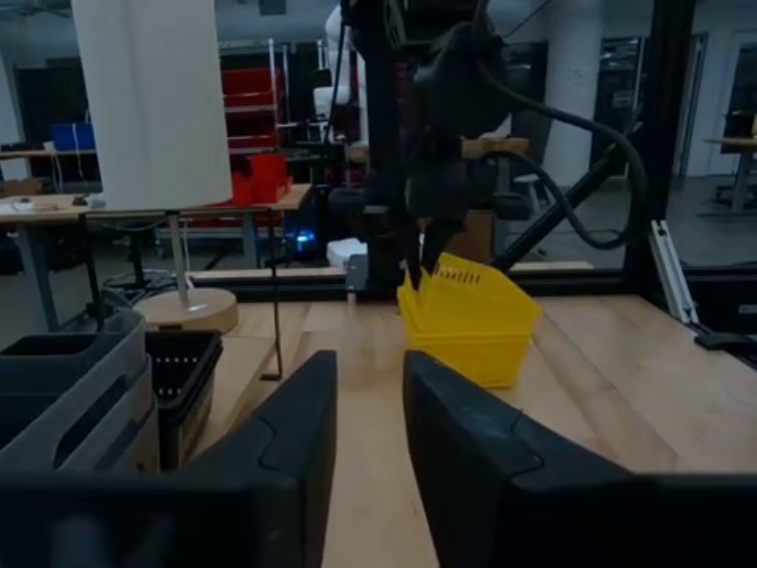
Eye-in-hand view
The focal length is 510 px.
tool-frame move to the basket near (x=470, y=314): right by 12.5 cm, down by 14.1 cm and forward by 36.9 cm
